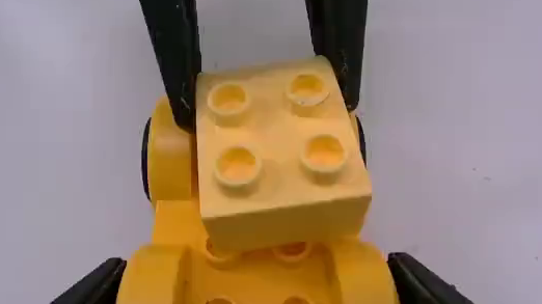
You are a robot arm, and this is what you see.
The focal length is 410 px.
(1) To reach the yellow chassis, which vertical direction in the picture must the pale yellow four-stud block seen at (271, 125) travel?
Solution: down
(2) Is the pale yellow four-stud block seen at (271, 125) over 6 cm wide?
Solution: no
